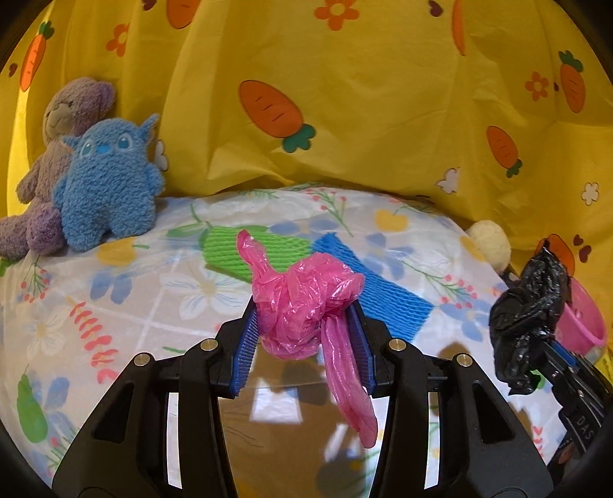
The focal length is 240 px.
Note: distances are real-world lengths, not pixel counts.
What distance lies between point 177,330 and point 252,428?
0.115m

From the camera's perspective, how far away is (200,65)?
0.704ft

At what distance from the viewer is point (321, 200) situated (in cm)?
40.0

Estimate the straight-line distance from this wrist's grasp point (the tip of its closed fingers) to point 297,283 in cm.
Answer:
3.9

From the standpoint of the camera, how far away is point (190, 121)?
0.266 m

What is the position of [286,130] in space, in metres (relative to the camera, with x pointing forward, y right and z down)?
(0.388, -0.031, -0.206)

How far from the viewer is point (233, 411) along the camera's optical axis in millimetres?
142

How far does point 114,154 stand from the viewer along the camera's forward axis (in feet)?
0.764

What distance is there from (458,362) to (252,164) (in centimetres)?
39.6

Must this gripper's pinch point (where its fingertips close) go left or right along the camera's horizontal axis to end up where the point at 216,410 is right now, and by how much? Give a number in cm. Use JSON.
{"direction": "left", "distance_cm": 2.4}

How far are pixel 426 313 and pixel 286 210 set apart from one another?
257mm

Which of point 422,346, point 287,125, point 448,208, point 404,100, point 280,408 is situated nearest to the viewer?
point 280,408

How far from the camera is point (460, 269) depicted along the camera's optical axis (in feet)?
1.037

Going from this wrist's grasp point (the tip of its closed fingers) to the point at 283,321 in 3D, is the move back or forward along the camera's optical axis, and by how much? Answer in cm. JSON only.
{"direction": "back", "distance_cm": 3.9}

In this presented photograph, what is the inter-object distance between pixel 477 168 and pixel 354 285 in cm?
54.7

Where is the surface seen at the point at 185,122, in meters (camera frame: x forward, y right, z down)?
(0.266, -0.167, -0.173)

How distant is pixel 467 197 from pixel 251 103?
485mm

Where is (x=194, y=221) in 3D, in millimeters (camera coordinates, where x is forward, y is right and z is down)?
(326, -165, -34)

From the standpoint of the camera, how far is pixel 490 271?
33.2cm

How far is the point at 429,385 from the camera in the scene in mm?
62

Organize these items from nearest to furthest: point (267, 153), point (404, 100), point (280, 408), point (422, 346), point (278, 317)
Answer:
point (278, 317), point (280, 408), point (422, 346), point (404, 100), point (267, 153)

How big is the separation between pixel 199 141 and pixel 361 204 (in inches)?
11.60

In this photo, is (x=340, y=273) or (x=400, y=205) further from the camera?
(x=400, y=205)

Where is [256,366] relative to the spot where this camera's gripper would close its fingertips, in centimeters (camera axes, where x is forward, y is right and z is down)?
(4.8, -4.1, 7.1)

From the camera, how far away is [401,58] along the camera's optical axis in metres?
0.245

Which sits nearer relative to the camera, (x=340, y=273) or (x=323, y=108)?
(x=340, y=273)

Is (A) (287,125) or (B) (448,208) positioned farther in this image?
(B) (448,208)
